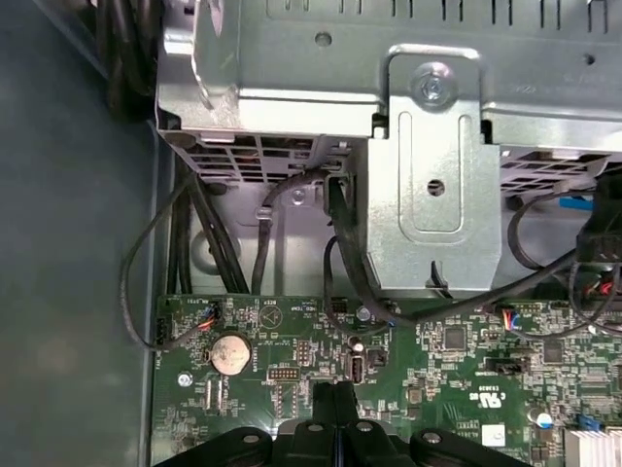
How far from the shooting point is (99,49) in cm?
12.4

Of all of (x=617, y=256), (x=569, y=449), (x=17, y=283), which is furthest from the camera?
(x=569, y=449)

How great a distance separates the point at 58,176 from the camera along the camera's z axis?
119 millimetres

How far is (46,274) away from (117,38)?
0.243 ft

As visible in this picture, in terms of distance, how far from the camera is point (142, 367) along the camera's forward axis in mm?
192

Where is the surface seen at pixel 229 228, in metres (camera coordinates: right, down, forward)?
(-0.047, -0.006, 0.226)

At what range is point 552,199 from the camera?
0.788ft

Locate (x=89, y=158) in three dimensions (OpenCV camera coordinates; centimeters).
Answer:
(-7.9, -2.9, 13.7)

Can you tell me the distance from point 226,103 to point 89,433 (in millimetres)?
129

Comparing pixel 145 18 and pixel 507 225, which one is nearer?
pixel 145 18

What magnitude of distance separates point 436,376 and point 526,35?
0.550 feet

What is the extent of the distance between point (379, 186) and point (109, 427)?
0.145 metres

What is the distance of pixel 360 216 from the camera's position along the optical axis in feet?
0.468

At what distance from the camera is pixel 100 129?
0.143 meters

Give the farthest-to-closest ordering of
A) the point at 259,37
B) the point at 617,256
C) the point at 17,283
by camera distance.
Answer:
the point at 617,256 → the point at 259,37 → the point at 17,283

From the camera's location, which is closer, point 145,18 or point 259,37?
point 145,18

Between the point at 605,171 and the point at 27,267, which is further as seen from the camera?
the point at 605,171

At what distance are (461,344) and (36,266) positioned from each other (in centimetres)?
20.1

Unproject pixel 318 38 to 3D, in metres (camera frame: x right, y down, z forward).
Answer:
(0.003, -0.071, 0.136)

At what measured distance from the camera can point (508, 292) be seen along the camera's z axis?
0.677 feet

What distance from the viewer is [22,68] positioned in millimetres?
102

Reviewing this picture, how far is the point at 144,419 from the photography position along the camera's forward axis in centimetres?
19.4

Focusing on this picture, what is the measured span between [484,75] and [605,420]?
0.689ft
